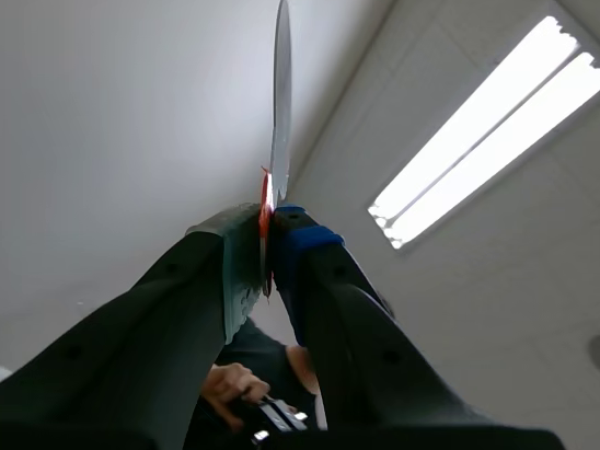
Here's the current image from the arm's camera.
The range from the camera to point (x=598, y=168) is 4 ft.
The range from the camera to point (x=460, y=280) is 6 ft.
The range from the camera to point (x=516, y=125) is 4 ft.
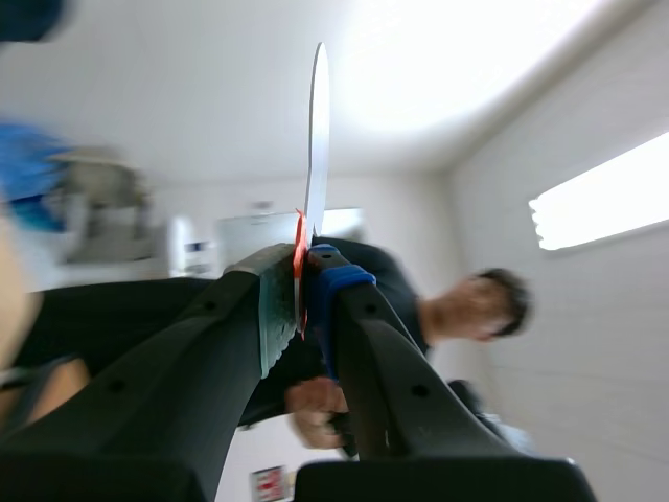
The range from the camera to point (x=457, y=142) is 7 ft.
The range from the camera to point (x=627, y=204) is 5 ft.
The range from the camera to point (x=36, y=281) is 6 ft.
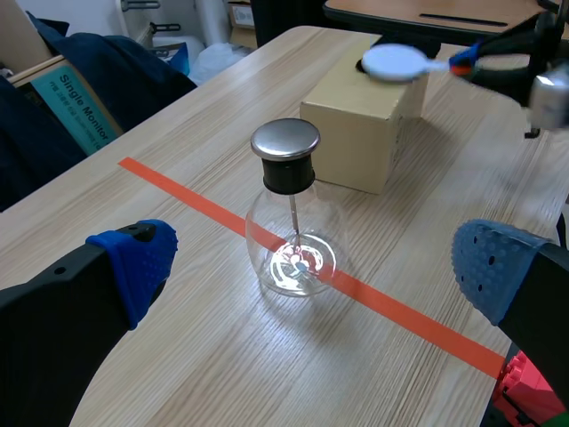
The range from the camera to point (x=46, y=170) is 2 ft.
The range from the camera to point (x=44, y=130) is 2 ft.
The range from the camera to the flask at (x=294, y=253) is 1 ft.
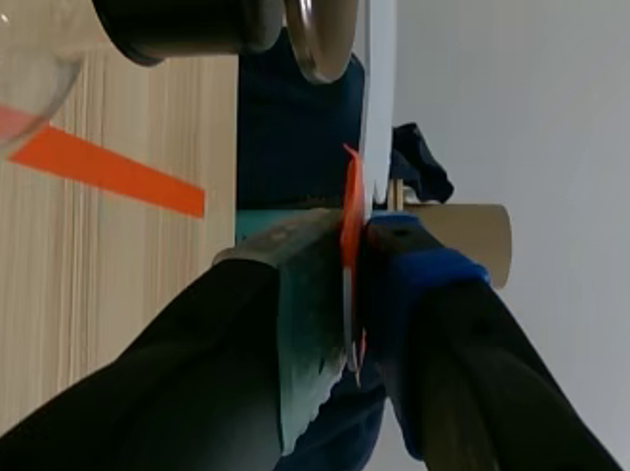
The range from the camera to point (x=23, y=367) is 1 ft.
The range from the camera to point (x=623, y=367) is 4 ft.
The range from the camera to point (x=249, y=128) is 2 ft.
